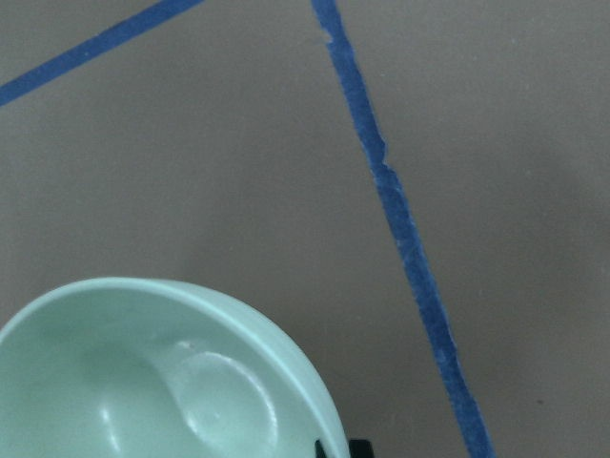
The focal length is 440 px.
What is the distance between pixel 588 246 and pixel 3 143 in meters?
0.28

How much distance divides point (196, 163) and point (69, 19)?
0.330 feet

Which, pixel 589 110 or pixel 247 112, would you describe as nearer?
pixel 589 110

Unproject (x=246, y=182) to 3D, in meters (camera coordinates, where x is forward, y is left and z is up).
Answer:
(0.197, 0.027, 0.020)

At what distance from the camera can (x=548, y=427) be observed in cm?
16.9

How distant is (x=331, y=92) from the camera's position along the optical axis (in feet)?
0.62

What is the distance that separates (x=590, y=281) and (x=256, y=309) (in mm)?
134

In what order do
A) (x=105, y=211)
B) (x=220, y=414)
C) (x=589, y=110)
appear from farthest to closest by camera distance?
(x=105, y=211) > (x=220, y=414) > (x=589, y=110)

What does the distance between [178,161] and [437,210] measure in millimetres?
118

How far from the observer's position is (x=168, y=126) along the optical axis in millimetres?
205

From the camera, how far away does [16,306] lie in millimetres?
226

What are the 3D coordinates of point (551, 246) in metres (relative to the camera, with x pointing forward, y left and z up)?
(0.169, -0.094, -0.007)

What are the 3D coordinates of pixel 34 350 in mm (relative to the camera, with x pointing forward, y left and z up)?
(165, 102, -46)

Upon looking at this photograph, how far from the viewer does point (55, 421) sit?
0.572 feet

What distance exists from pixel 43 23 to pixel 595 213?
26.5cm

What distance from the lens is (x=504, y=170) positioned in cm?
17.2

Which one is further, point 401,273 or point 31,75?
point 31,75

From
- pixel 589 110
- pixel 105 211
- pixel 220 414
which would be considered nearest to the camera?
pixel 589 110

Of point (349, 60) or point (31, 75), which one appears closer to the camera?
point (349, 60)

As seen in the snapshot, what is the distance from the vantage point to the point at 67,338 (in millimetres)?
168

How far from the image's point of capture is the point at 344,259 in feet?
0.61

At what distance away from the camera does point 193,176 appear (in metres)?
0.20

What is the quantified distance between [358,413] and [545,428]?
72mm
